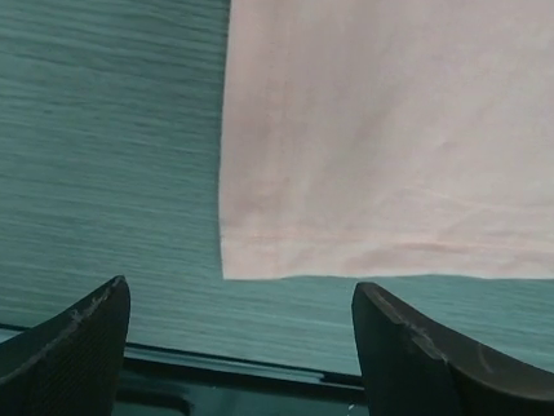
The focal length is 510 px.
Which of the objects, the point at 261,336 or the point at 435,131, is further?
the point at 261,336

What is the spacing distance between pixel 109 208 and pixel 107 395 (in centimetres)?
10.7

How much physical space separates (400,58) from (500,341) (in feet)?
0.497

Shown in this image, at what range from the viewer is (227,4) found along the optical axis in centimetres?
18.8

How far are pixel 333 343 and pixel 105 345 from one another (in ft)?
0.486

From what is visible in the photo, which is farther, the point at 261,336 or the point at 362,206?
the point at 261,336

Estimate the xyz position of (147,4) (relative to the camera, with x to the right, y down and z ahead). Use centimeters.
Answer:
(-4.7, -7.4, 18.6)

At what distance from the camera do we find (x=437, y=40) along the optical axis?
0.642ft

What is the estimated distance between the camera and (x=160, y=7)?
0.187 metres

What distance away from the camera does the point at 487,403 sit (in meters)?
0.072

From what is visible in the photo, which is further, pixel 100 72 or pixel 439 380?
pixel 100 72

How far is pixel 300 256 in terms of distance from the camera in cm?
23.1

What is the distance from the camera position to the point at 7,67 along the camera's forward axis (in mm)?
193

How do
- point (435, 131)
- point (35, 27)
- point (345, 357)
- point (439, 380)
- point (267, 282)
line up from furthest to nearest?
point (345, 357), point (267, 282), point (435, 131), point (35, 27), point (439, 380)

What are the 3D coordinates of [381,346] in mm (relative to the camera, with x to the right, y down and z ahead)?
(26, 34, 125)

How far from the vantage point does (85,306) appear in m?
0.120

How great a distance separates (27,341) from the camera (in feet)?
0.313

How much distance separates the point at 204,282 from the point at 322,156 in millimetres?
80

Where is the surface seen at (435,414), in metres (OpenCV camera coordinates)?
(0.028, 0.037, 0.090)

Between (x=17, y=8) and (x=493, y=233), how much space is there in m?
0.215

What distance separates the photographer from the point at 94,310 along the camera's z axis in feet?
0.390

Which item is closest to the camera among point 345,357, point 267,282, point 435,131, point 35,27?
point 35,27

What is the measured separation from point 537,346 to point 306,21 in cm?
19.6
